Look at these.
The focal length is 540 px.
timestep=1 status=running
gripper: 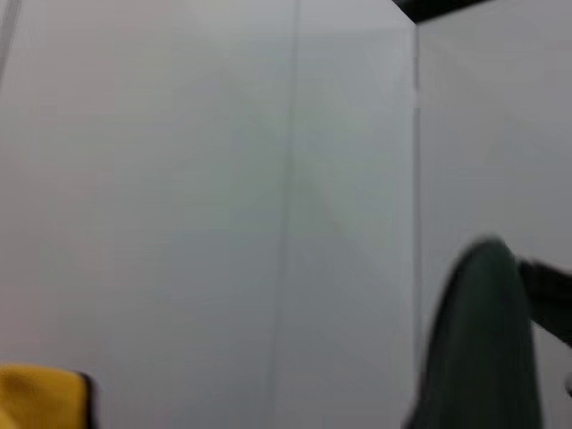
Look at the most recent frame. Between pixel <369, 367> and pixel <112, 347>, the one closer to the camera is pixel <112, 347>.
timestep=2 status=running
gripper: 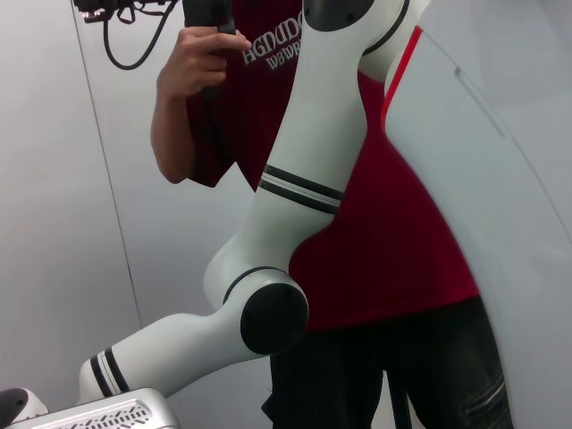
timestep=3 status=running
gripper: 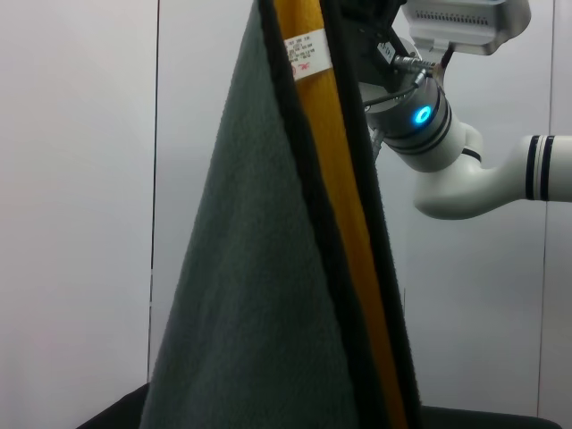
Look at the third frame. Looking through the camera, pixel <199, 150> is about 80cm away.
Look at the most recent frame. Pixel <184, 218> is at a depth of 80cm.
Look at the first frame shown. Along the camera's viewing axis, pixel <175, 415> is 54cm out.
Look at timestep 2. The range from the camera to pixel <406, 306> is 89cm.
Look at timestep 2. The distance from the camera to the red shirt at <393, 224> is 84cm.
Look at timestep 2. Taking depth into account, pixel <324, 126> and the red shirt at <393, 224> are 41cm apart.
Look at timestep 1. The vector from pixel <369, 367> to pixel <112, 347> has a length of 44cm.
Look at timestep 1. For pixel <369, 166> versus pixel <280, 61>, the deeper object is pixel <369, 166>.
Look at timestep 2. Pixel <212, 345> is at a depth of 46cm.
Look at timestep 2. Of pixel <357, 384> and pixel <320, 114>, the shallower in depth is pixel <320, 114>.
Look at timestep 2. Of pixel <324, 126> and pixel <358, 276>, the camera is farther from pixel <358, 276>.
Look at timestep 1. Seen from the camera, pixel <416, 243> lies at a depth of 98cm.
